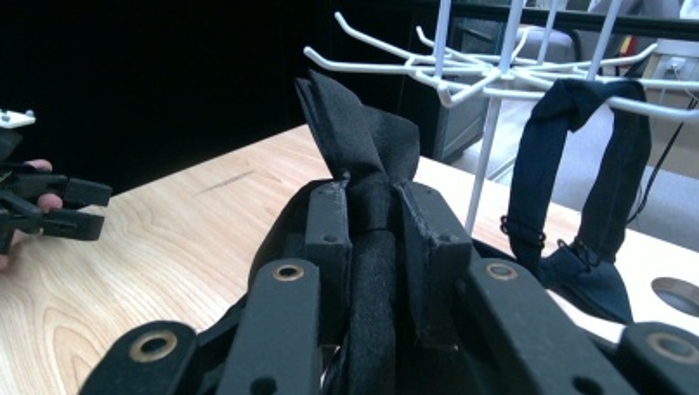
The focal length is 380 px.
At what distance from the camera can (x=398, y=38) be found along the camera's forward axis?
4.305 ft

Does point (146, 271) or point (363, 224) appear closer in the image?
point (363, 224)

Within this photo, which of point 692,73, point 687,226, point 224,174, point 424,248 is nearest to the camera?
point 424,248

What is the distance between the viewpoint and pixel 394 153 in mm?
137

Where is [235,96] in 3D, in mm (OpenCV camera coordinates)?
(-394, -349, 1285)

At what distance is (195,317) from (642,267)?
41.9cm

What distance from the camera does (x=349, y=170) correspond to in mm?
116

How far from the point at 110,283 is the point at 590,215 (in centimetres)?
37.8

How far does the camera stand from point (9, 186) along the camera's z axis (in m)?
0.33

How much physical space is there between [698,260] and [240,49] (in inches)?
48.89

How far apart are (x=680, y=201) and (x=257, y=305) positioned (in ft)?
6.94

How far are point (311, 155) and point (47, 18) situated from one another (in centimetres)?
75.5

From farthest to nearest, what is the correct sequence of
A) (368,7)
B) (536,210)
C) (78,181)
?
(368,7), (78,181), (536,210)

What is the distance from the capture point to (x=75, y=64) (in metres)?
0.90

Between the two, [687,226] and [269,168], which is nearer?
[269,168]

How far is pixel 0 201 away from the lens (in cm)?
29.2

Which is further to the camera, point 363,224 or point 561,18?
point 561,18

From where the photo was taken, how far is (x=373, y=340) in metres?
0.08

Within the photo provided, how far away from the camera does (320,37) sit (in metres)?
1.41

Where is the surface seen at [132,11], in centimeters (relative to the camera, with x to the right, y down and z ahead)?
(-55.8, -48.0, 95.0)

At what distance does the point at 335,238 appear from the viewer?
0.253 feet

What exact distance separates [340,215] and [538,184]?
0.12 m

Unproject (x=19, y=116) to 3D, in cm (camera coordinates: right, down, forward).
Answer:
(-28.4, -6.9, 31.6)
